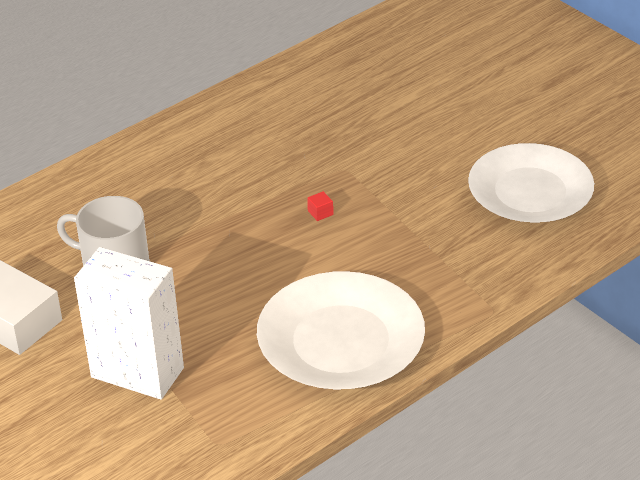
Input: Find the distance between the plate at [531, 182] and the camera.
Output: 7.6 feet or so.
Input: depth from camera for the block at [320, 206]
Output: That's 7.4 feet.
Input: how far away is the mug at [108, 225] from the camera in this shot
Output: Roughly 7.3 feet from the viewpoint.
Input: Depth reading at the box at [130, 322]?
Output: Roughly 6.4 feet from the viewpoint.
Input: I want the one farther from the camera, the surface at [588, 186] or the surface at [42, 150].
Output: It's the surface at [42, 150].
